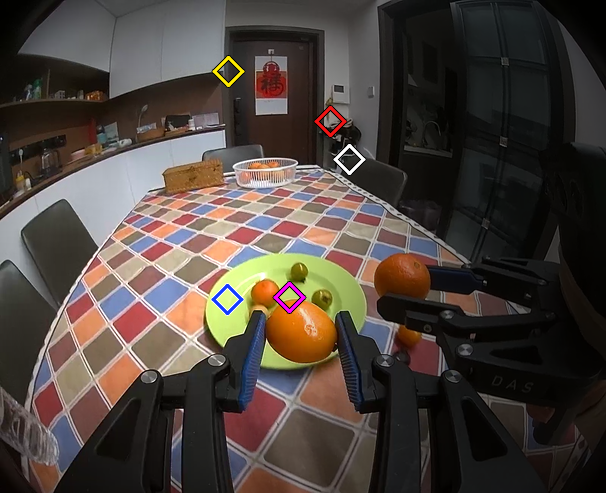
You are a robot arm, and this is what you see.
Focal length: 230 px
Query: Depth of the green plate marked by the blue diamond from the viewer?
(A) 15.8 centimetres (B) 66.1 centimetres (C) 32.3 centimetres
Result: C
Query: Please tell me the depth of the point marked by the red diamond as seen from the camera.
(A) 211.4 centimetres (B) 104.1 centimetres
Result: A
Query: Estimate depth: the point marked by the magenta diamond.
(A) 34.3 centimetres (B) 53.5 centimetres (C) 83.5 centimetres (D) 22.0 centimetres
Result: A
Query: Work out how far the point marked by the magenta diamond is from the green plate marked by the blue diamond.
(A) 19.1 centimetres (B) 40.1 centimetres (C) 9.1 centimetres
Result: C
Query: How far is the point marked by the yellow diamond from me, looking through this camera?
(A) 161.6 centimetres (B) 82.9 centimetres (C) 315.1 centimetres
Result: A
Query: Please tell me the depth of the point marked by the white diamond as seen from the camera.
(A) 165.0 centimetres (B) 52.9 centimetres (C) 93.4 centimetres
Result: C
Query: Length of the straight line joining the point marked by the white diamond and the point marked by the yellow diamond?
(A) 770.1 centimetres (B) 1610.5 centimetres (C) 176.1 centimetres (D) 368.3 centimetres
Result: C
